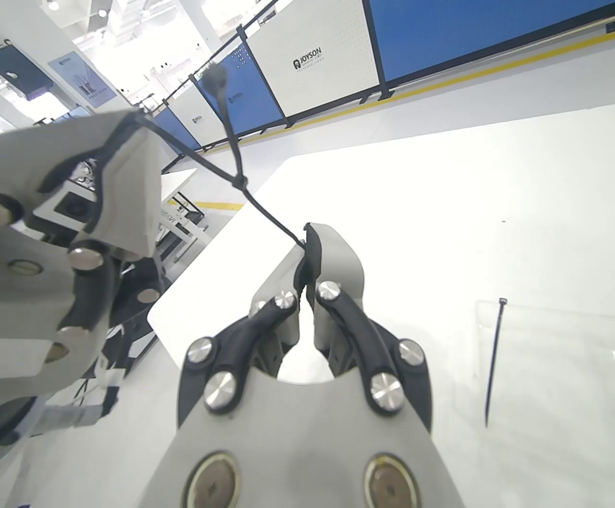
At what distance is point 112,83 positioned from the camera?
3.420m

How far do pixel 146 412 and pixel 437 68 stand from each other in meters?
3.086

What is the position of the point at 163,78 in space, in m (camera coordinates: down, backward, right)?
(-2.867, -3.740, -2.593)

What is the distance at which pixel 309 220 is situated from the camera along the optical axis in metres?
0.434

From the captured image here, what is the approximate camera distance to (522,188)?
0.271 metres

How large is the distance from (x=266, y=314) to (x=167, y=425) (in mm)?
1468

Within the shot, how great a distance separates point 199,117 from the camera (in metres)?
3.265

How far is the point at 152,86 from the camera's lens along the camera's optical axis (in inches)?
145.51

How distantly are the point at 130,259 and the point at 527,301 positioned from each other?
30.1cm

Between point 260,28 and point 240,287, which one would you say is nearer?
point 240,287

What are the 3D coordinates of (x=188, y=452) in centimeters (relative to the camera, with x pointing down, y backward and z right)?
(4.7, -4.8, -2.8)

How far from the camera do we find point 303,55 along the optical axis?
210.2cm

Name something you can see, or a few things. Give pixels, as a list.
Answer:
- clear sheet [552,327]
- zip tie [239,182]

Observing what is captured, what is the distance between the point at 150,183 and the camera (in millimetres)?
73

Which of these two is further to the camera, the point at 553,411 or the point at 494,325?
the point at 494,325

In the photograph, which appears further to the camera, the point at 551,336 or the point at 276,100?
the point at 276,100

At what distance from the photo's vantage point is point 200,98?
299.5 centimetres

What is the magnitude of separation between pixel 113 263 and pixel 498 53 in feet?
8.098
